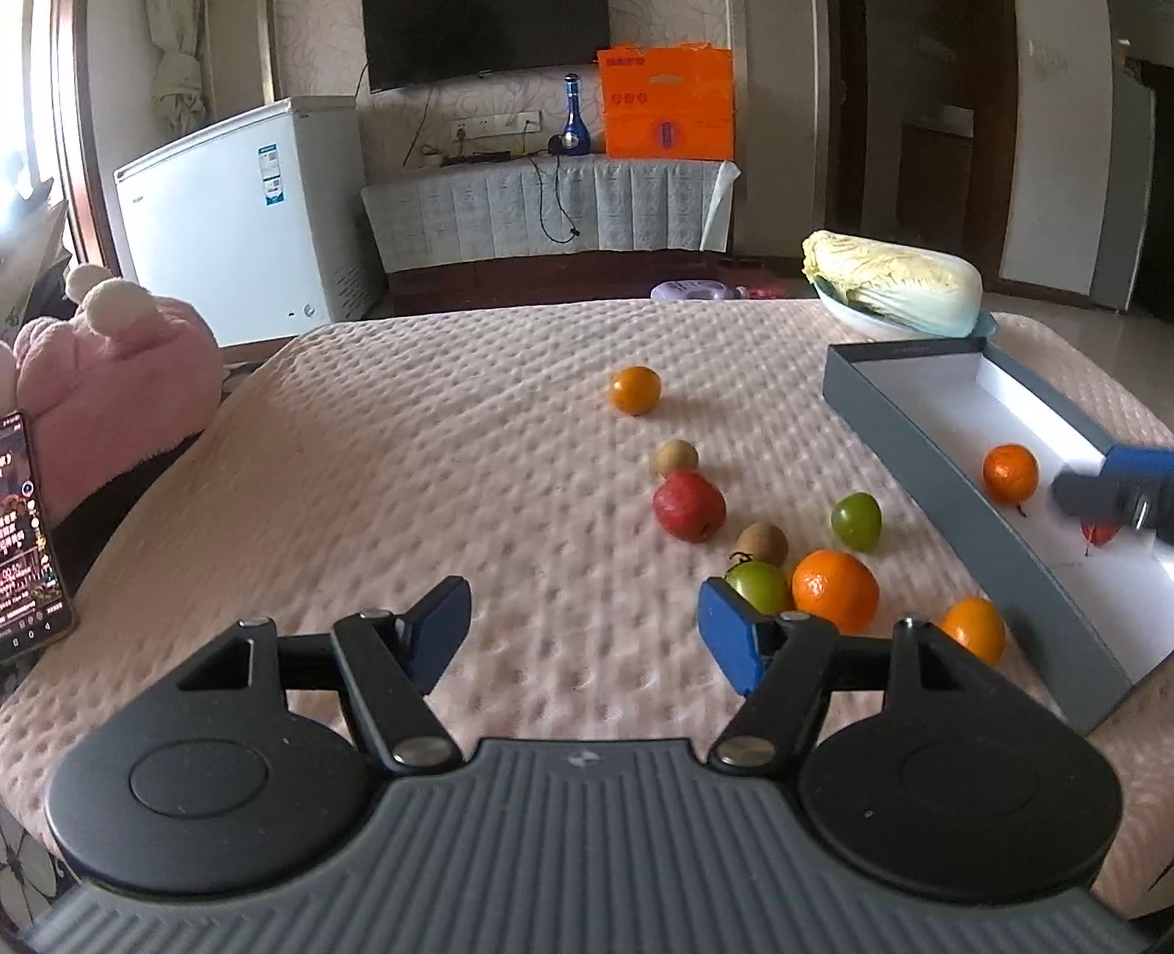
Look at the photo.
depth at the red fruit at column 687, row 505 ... 0.260 m
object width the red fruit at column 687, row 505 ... 0.036 m
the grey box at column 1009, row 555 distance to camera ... 0.198 m
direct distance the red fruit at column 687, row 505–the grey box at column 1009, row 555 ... 0.164 m
